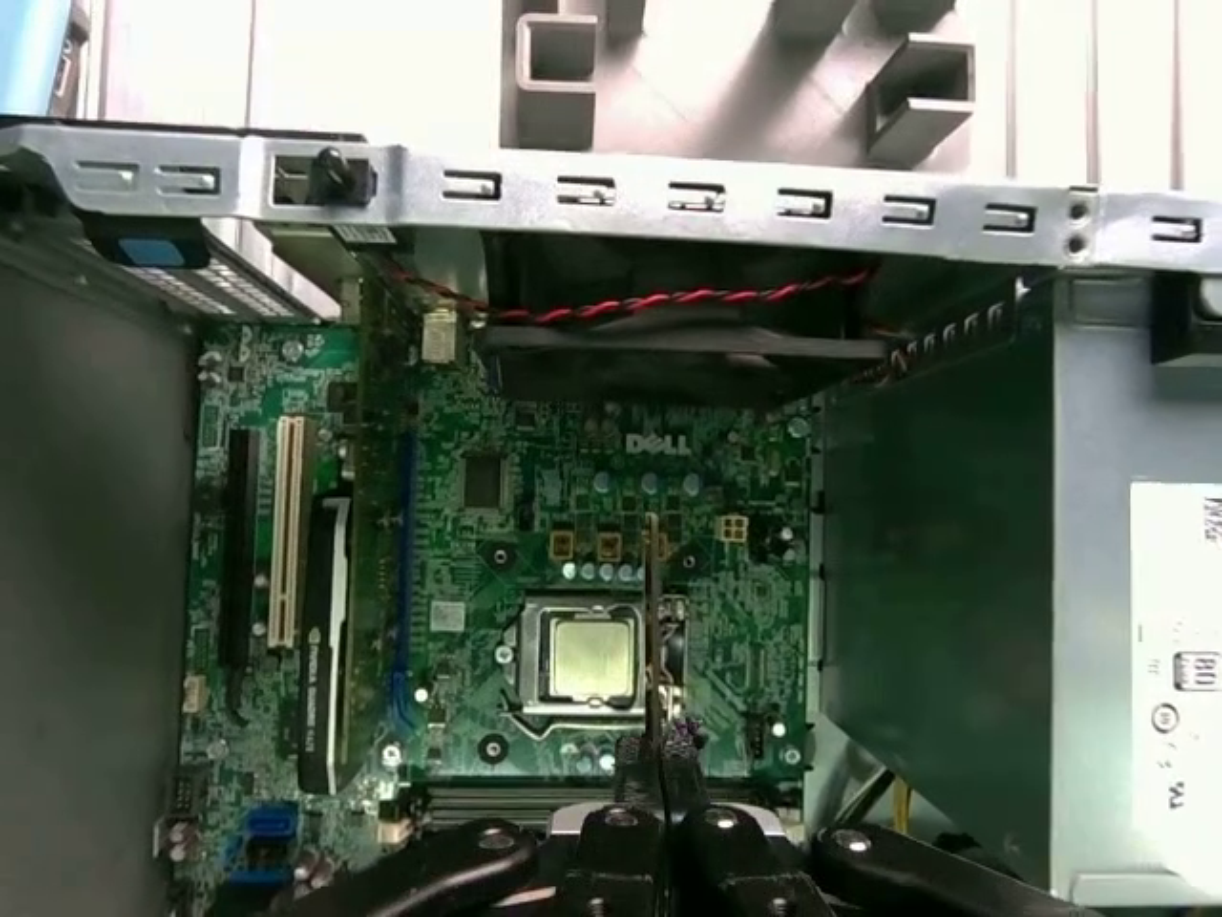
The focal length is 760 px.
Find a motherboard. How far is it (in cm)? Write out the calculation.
Pixel: (417, 597)
Edge pixels: (187, 602), (808, 615)
Size in pixels = √((808 − 187)² + (615 − 602)²) = 621 px
Real size ≈ 24.5 cm
Distance from the camera = focal length × real size ÷ size in pixels = 760 × 24.5 ÷ 621 = 30.0 cm
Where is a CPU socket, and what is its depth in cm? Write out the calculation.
Pixel: (579, 658)
Edge pixels: (573, 595), (577, 718)
Size in pixels = √((577 − 573)² + (718 − 595)²) = 123 px
Real size ≈ 4.8 cm
Distance from the camera = focal length × real size ÷ size in pixels = 760 × 4.8 ÷ 123 = 29.7 cm
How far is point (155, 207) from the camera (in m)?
0.143
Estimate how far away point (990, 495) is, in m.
0.194
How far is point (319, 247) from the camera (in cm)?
19.8
